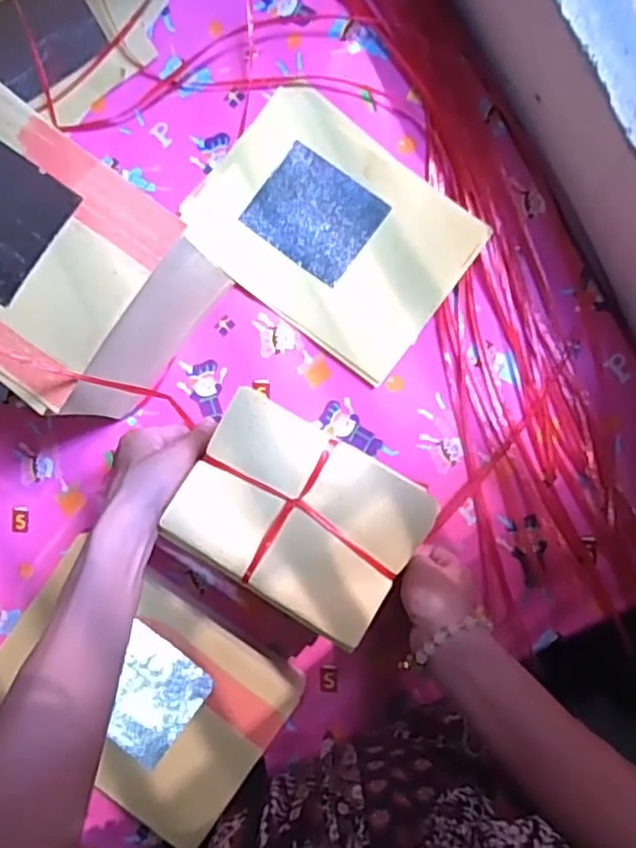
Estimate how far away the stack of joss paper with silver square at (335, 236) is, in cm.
58.8
